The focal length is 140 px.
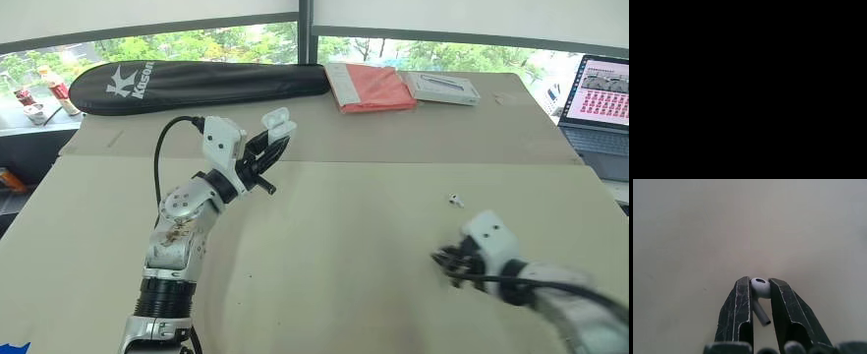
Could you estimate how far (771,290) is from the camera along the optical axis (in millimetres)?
93

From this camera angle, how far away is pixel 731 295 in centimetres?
7.3

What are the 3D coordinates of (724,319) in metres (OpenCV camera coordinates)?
(-0.011, 0.022, 0.061)

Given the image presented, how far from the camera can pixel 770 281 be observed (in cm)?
9.5

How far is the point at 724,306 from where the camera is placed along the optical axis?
0.068 m

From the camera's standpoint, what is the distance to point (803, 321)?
60 millimetres

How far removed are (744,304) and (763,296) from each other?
3.0 centimetres

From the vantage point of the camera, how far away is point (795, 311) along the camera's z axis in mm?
63

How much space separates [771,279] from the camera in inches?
3.74

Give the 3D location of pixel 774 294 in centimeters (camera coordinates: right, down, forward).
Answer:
(1.4, 1.6, 8.6)

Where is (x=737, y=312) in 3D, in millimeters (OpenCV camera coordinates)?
(-6, 20, 62)

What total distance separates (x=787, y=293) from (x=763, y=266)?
0.109 ft

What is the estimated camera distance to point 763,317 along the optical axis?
87mm

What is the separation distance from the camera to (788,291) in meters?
0.075
